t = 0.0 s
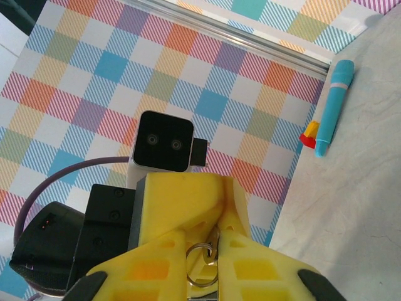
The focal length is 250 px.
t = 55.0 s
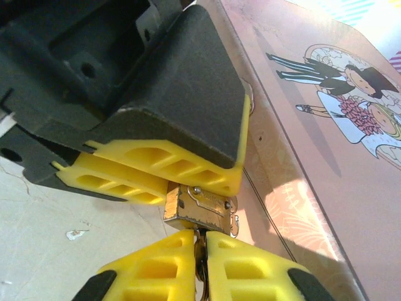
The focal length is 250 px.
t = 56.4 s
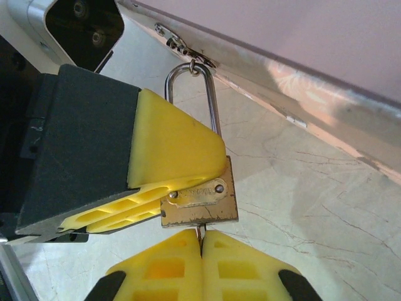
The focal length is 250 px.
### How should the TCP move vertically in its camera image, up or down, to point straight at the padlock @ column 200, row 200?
up

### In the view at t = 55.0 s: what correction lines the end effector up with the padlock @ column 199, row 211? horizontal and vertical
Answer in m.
left: 0.001, up: 0.013

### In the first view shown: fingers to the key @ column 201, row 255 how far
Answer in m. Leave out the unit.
0.005

